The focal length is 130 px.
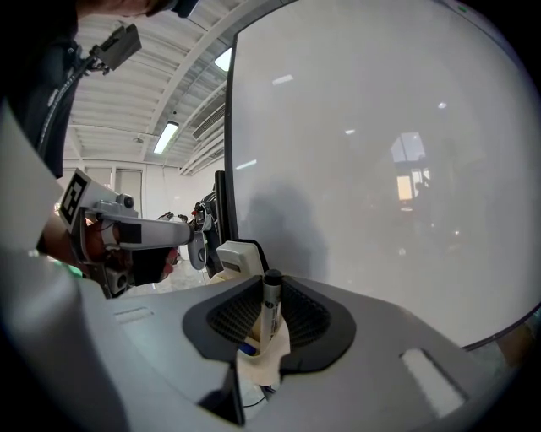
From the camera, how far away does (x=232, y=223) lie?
0.716 feet

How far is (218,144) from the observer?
2.43 meters

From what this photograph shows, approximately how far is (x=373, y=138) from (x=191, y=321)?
197 millimetres

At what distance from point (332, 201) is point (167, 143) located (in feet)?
12.40

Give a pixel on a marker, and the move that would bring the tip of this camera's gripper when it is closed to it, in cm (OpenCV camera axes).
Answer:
[271, 305], offset (0.7, 2.7, -0.8)

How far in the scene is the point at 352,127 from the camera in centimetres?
11.0

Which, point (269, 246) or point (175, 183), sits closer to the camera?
point (269, 246)

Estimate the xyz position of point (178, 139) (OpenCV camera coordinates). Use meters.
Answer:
(-2.183, -1.758, 2.339)

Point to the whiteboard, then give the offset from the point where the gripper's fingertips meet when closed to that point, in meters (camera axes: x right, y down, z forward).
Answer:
(381, 168), offset (0.118, -0.100, -0.005)

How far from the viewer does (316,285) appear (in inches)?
3.34

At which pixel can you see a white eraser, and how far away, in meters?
(238, 258), 0.128 meters

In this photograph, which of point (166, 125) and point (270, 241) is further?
point (166, 125)

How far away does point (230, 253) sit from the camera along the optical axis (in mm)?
134

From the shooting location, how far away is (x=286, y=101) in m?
0.15

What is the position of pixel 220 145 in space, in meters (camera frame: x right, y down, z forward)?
(-1.111, -1.483, 2.433)

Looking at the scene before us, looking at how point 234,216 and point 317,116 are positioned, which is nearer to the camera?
point 317,116

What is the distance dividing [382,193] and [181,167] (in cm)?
482.7

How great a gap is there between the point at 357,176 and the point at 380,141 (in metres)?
0.05

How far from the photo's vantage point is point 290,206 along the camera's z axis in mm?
160

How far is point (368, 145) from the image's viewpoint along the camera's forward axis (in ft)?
0.34

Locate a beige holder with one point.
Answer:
(264, 355)
